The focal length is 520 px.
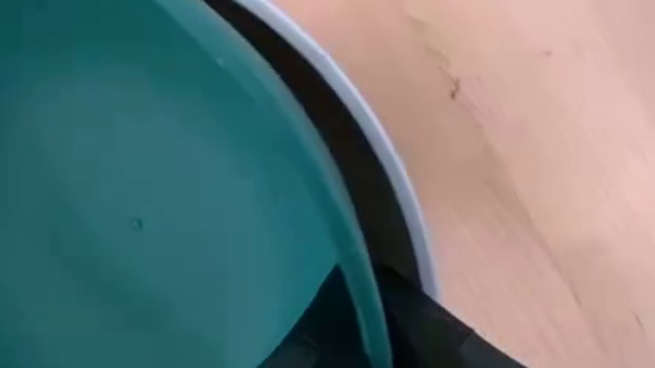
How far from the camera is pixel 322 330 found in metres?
0.07

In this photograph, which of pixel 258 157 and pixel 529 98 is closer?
pixel 258 157

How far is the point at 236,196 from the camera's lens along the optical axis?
0.373ft

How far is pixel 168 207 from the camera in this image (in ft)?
0.40

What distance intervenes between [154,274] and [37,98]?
1.94 inches

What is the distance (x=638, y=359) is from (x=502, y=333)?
4.9 cm

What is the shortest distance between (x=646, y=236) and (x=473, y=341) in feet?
0.45

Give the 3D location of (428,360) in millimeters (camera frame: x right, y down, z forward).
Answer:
(13, 23, 66)

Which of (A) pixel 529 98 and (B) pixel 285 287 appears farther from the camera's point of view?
(A) pixel 529 98

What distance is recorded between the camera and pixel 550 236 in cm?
17.9

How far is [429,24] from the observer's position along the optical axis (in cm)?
16.8

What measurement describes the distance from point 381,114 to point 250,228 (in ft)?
0.25

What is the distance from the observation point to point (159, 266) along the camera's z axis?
126mm

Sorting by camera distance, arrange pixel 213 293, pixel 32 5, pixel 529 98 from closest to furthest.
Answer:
pixel 32 5
pixel 213 293
pixel 529 98

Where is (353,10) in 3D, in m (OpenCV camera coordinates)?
(0.008, -0.055, 0.168)

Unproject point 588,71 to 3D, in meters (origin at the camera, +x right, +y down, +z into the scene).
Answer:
(0.083, -0.036, 0.169)

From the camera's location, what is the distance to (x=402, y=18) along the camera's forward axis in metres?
0.17

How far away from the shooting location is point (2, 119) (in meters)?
0.12

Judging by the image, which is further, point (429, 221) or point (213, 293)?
point (429, 221)

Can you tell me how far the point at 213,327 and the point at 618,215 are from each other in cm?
13.8

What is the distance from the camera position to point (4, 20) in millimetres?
103

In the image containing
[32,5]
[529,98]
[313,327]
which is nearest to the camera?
[313,327]

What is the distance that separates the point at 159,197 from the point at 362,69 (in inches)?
3.24
